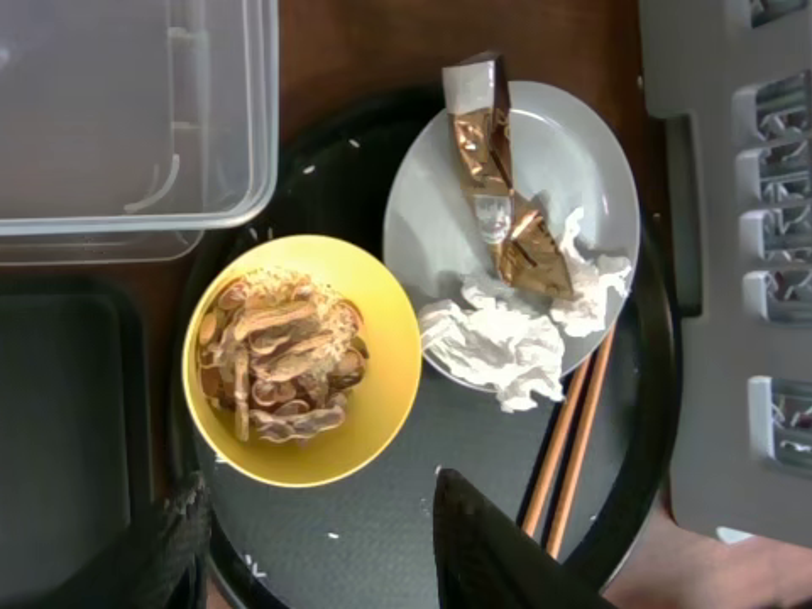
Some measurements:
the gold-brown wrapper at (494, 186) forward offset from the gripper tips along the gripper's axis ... 23.0 centimeters.
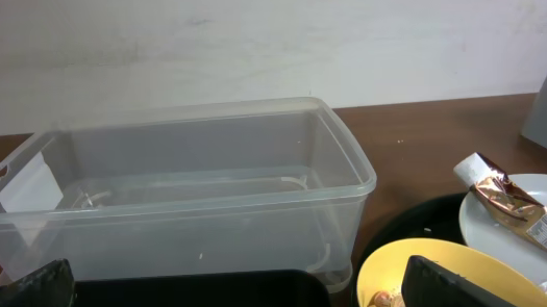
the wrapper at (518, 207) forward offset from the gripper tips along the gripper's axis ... 16.9 centimeters.
